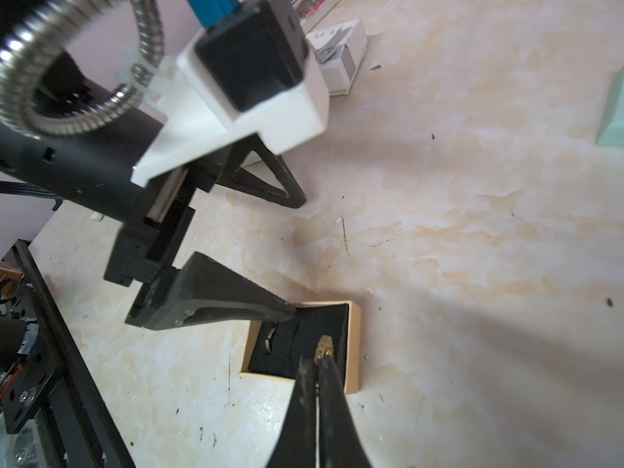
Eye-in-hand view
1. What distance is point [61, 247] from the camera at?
17.8 in.
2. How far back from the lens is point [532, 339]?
5.6 in.
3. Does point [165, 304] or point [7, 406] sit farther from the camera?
Point [7, 406].
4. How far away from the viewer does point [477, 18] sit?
9.9 in.
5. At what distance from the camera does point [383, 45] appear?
11.7 in.
